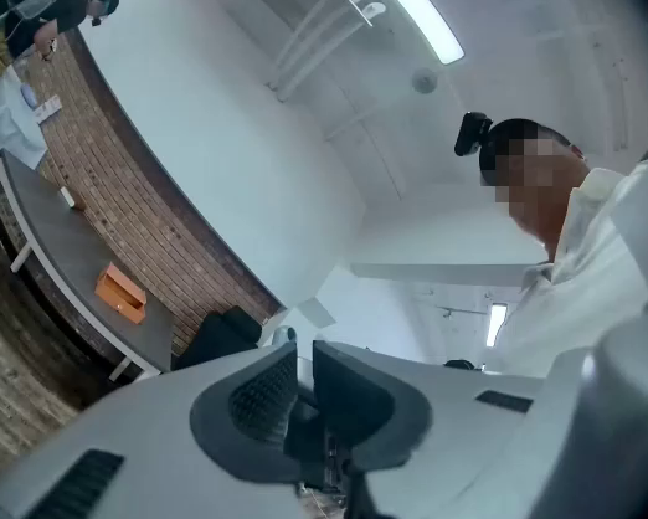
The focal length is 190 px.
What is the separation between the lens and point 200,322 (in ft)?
4.010

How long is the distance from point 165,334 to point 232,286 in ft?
2.280

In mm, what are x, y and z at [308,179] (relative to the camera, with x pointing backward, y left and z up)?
(-1770, 144, 802)

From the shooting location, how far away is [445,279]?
1337mm

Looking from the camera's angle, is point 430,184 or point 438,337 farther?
point 438,337

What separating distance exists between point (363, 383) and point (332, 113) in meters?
2.308

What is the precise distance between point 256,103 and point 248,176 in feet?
2.586

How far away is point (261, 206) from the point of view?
4.738 ft

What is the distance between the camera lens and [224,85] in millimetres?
1124

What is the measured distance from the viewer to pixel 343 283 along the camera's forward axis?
1.768 metres

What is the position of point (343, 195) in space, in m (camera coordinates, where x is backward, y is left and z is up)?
(-2.109, -0.232, 0.740)

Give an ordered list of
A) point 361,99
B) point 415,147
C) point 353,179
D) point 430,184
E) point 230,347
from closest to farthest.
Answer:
point 230,347
point 361,99
point 415,147
point 430,184
point 353,179

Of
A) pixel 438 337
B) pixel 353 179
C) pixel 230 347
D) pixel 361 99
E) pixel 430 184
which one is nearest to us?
pixel 230 347

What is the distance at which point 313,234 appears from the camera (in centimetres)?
180.8

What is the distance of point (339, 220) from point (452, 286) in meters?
1.950

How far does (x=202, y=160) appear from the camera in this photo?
3.615 ft

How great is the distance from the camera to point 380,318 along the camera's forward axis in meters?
2.566

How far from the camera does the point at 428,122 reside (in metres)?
1.395

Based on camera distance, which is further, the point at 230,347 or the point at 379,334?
the point at 379,334

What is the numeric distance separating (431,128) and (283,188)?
4.928 ft

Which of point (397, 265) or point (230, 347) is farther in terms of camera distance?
point (397, 265)

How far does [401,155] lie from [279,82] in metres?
1.459

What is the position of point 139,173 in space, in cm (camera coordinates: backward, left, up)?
(-88.4, 130.3, 62.0)
